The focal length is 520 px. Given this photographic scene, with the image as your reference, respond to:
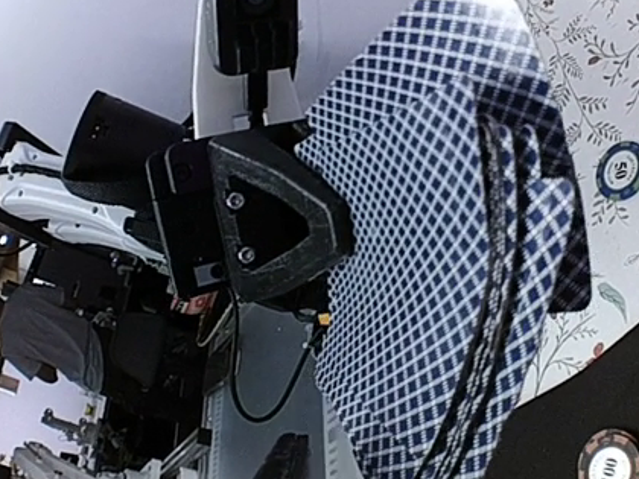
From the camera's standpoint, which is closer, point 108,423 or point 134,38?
point 134,38

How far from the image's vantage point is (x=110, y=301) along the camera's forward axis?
3.610 m

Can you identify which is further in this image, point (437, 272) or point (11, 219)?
point (11, 219)

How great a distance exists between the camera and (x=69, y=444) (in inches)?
111.02

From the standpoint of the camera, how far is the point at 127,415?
322.5 centimetres

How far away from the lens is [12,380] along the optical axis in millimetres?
2991

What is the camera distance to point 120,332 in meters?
2.415

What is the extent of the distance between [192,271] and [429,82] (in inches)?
6.05

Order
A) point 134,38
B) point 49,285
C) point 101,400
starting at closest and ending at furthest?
point 134,38, point 101,400, point 49,285

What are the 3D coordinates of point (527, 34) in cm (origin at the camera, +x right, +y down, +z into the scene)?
(3.1, -3.0, 6.9)

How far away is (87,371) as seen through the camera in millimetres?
2736

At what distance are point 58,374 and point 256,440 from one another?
2861mm

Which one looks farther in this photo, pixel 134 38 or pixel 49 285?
pixel 49 285

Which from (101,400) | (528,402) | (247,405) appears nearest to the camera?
(528,402)

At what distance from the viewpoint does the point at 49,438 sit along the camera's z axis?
2.803 meters

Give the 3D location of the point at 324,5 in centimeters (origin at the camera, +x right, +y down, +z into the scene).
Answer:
(0.3, -25.2, 52.0)

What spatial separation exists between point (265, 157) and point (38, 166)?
12.61 inches

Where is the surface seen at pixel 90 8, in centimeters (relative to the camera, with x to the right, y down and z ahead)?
(-26.7, -25.6, 51.3)

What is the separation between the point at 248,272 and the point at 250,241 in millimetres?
12

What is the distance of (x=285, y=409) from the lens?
599mm

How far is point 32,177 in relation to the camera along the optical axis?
1.311ft

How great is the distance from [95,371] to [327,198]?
300.0 centimetres

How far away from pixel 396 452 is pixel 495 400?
0.085ft
